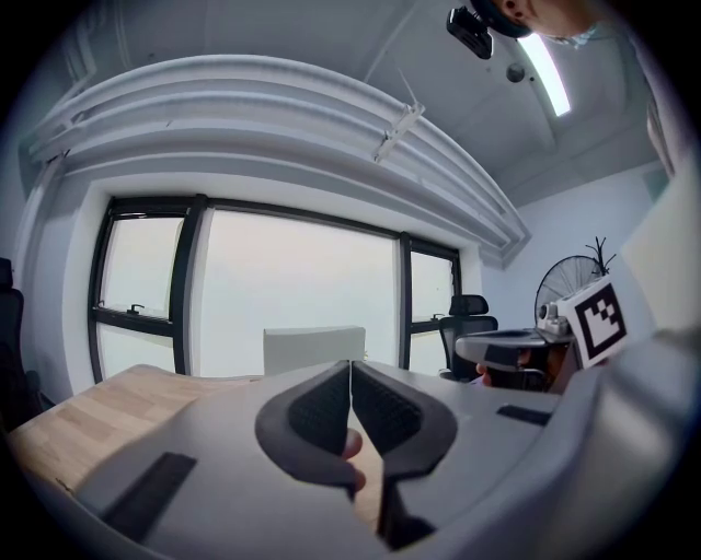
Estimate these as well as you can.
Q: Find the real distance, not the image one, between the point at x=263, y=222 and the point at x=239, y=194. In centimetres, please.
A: 26.4 cm
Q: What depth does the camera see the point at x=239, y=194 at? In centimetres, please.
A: 91.5 cm
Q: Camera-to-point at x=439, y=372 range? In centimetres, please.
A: 91.9 cm
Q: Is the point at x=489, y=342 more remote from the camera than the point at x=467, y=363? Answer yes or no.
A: no
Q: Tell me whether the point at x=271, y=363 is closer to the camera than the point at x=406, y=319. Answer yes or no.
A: yes
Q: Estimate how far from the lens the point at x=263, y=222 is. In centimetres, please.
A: 110.6 cm
